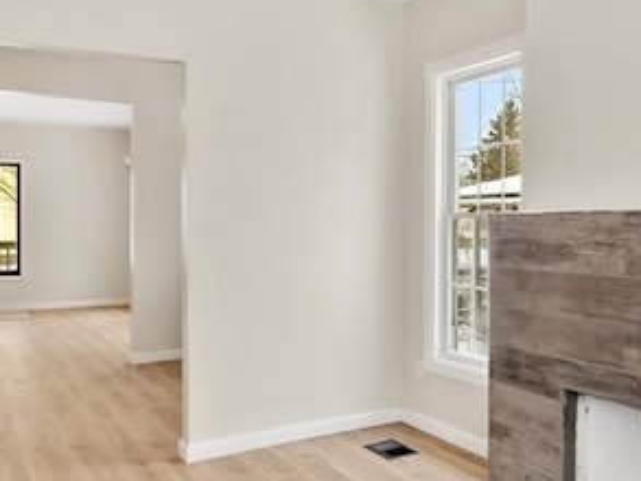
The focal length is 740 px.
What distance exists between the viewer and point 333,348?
4581mm

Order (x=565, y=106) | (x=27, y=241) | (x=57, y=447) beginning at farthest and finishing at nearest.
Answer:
1. (x=27, y=241)
2. (x=57, y=447)
3. (x=565, y=106)

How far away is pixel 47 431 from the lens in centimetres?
495

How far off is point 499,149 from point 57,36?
2310 mm

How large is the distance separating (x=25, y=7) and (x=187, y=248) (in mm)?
1401

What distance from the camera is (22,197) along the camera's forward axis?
10972mm

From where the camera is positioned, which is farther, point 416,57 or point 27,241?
point 27,241

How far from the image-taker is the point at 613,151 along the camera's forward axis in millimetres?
2549

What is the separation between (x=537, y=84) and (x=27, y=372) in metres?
5.32

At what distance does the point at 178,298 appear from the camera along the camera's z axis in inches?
290

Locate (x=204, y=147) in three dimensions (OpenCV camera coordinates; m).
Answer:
(-0.61, -0.51, 4.20)

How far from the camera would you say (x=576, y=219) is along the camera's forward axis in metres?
2.51

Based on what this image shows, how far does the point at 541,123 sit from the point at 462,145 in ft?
4.70

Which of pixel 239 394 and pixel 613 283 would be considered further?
pixel 239 394

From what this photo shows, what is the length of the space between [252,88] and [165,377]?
310 centimetres

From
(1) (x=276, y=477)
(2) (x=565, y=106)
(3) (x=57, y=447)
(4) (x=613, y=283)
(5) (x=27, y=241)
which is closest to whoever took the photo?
(4) (x=613, y=283)

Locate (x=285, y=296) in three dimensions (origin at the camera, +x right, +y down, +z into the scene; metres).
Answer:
(-0.18, 0.32, 4.44)

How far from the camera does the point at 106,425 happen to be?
504 centimetres

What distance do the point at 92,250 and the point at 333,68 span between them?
768 centimetres

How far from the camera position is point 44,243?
36.4 ft

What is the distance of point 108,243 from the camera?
1142cm

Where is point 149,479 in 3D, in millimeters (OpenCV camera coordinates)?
(-829, 1207, 3987)
